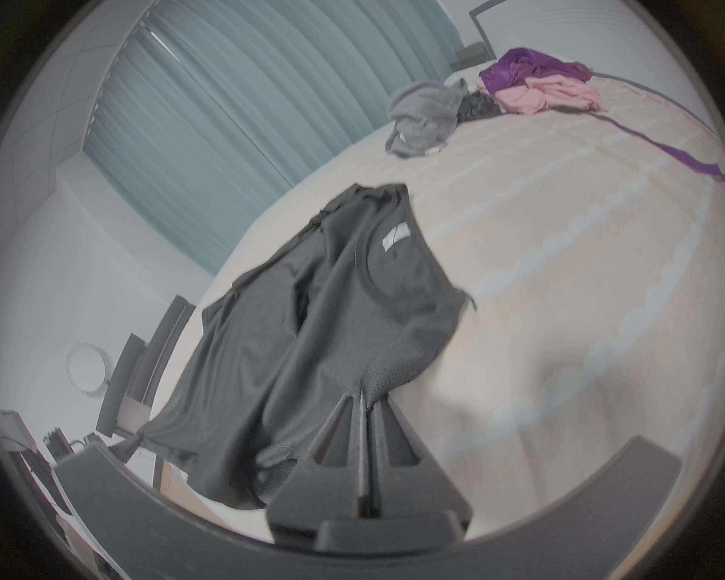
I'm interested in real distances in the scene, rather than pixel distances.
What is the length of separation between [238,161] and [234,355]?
1.710 meters

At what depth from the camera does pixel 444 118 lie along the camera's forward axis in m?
0.303

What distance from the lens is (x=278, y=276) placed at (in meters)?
0.314

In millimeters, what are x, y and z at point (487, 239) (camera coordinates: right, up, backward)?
(99, 40, -135)

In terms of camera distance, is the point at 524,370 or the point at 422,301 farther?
the point at 422,301

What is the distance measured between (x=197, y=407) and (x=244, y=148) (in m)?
1.731

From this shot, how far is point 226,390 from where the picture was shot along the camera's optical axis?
0.681ft

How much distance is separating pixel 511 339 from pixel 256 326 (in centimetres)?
28.4

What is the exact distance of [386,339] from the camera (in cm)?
13.1

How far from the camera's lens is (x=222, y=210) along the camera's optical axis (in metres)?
1.528

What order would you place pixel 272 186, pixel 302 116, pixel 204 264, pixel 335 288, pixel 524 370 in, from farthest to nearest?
pixel 204 264, pixel 272 186, pixel 302 116, pixel 335 288, pixel 524 370

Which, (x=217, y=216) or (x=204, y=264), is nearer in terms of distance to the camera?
(x=217, y=216)

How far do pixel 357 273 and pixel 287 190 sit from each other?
1649mm

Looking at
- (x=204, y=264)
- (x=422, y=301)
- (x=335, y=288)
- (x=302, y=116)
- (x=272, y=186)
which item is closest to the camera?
(x=422, y=301)

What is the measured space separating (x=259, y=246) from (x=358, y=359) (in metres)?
0.584

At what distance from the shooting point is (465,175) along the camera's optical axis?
19.8 cm

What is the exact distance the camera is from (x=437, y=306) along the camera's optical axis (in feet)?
0.405

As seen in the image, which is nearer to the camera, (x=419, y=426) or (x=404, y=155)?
(x=419, y=426)

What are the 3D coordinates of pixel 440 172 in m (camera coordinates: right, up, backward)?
(0.108, 0.162, -0.233)

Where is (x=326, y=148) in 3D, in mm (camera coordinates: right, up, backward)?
(-264, 1061, -1251)

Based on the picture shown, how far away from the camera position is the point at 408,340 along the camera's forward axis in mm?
108

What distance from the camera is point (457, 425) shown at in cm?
8.2

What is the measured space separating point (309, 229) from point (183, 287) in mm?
2421
